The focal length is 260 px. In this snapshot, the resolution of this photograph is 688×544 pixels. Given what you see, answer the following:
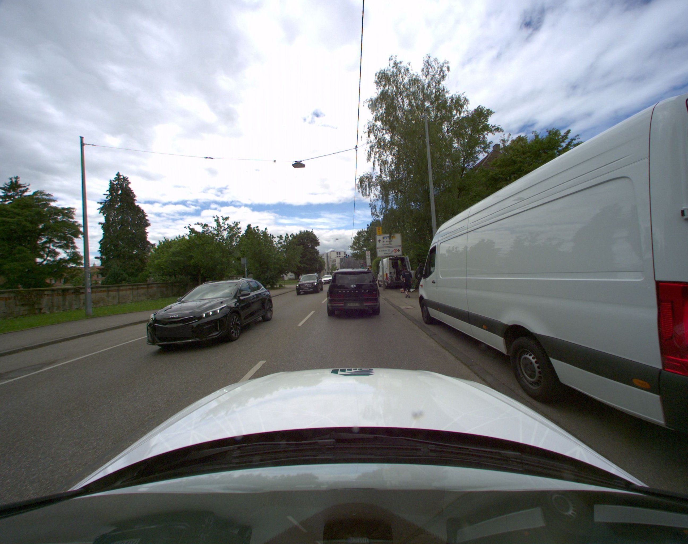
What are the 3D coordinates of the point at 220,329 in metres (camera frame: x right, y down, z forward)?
(-3.01, 1.36, 6.05)

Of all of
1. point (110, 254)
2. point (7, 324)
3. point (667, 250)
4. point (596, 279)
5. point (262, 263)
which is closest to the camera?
point (667, 250)

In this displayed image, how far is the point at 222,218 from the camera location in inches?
755

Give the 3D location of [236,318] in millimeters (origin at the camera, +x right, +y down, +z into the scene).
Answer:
(-2762, 1162, 6307)

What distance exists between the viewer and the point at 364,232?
62.8 meters

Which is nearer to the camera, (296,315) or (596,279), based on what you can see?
(596,279)

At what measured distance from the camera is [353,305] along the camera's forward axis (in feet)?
27.7

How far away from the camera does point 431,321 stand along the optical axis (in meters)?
7.14

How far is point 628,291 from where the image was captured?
182 cm

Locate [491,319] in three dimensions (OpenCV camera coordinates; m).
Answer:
(2.04, 0.69, 3.69)

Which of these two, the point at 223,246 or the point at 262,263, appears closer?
the point at 223,246

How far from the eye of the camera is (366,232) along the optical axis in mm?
61294

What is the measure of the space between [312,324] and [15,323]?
12.6 m

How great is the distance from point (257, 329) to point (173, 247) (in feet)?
66.7

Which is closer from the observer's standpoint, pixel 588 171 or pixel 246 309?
pixel 588 171

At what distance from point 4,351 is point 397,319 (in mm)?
10431

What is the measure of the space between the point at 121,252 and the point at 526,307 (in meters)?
53.9

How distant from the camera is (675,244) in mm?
1612

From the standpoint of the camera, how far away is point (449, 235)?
17.1 ft

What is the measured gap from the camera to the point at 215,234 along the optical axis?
783 inches

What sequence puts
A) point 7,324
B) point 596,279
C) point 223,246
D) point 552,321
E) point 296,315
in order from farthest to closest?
point 223,246 → point 7,324 → point 296,315 → point 552,321 → point 596,279

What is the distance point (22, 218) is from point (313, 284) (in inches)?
1549

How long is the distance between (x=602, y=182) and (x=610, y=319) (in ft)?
3.49
